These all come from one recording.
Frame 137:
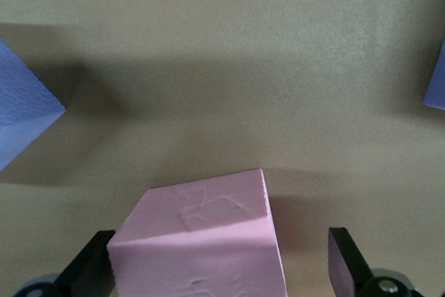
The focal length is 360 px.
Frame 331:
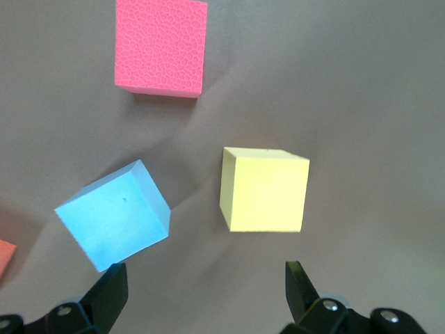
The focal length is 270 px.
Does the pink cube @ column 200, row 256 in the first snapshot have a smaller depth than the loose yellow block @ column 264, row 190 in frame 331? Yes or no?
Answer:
yes
